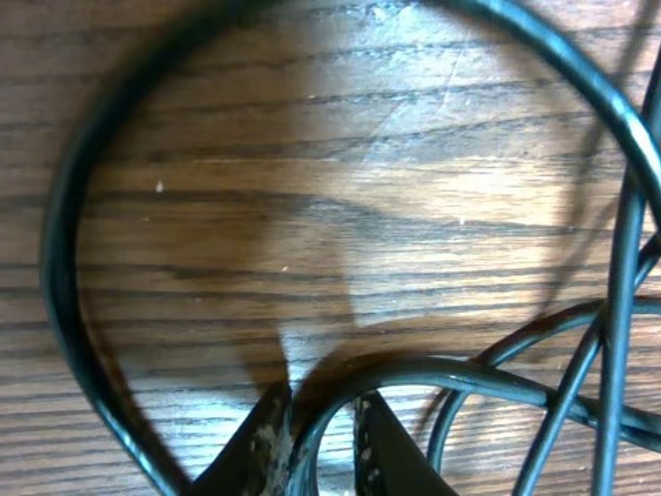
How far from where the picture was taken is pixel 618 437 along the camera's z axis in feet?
0.356

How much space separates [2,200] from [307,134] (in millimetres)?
50

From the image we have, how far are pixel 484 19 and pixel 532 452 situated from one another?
0.103 meters

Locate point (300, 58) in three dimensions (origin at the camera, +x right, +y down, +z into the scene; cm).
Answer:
(-0.5, -3.0, 7.0)

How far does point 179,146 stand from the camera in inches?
2.82

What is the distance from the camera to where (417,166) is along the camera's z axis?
8.0 centimetres

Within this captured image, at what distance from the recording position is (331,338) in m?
0.092

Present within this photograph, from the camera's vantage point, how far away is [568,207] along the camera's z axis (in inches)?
3.50

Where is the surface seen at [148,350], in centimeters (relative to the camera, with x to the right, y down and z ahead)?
(-3.5, 2.0, 8.6)

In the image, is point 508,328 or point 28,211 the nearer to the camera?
point 28,211

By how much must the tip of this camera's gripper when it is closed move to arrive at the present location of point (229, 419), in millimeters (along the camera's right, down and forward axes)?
(-20, 3, 1)

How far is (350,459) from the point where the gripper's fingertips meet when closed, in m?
0.021

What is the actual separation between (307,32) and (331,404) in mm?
72

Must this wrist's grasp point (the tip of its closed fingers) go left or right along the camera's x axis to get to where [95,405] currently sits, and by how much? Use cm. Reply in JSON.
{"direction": "left", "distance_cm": 4.5}

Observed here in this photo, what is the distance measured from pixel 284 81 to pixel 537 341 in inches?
3.09

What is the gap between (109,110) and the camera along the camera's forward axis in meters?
0.068

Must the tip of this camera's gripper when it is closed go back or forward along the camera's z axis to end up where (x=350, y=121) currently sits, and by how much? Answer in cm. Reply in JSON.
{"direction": "back", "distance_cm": 2.0}

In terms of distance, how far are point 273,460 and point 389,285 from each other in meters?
0.039

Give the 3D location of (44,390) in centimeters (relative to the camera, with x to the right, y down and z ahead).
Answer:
(-5.5, 2.8, 8.5)

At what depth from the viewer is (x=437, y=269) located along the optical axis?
89 mm

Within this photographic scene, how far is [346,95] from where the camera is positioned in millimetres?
73

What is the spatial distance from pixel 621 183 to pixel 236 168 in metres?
0.075

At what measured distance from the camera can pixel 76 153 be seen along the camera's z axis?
0.069m

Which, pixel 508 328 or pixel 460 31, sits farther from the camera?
pixel 508 328
